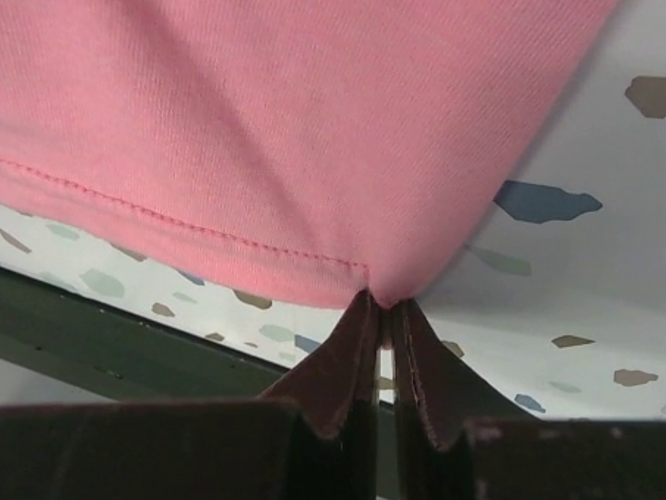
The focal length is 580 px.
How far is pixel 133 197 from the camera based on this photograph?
5.87 inches

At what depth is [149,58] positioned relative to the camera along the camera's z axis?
0.11 metres

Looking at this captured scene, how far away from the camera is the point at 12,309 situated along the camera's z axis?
25.7 centimetres

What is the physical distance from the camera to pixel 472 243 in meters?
0.12

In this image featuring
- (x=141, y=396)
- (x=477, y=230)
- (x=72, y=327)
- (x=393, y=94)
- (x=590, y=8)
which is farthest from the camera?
(x=141, y=396)

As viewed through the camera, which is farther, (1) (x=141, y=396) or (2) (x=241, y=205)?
(1) (x=141, y=396)

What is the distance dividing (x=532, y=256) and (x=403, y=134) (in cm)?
4.0

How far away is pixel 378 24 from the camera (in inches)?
3.41

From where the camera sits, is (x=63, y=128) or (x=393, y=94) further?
(x=63, y=128)

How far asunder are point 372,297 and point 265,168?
39 mm

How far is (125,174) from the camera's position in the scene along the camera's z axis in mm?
141

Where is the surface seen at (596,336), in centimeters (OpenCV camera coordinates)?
(6.2, 2.0, 13.1)

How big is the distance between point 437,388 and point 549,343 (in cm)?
7.0

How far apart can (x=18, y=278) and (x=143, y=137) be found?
0.457 feet

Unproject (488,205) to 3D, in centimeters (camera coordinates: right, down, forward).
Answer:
(3.0, -0.9, 11.0)

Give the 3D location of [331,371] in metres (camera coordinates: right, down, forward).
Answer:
(0.000, 0.019, 0.093)

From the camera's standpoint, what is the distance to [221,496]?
32 mm

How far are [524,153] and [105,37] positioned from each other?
0.257ft

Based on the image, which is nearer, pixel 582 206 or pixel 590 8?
pixel 590 8

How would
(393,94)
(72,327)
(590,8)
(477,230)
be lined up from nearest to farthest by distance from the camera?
(590,8)
(393,94)
(477,230)
(72,327)

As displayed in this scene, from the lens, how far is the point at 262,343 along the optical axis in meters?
0.20

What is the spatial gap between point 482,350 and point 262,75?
0.313ft

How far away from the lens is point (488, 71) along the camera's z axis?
8.3cm
